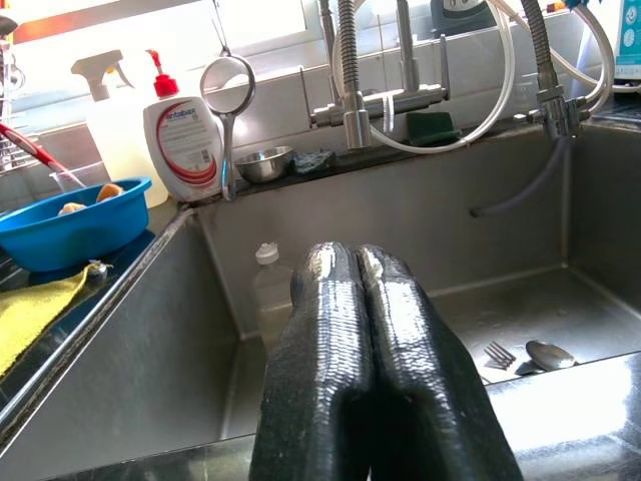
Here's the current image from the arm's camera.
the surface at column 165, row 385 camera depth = 35.5 cm
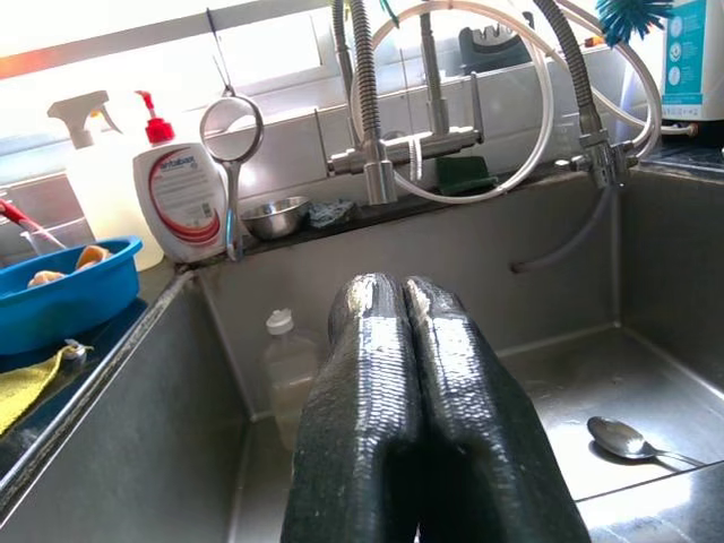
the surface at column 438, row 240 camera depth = 55.8 cm
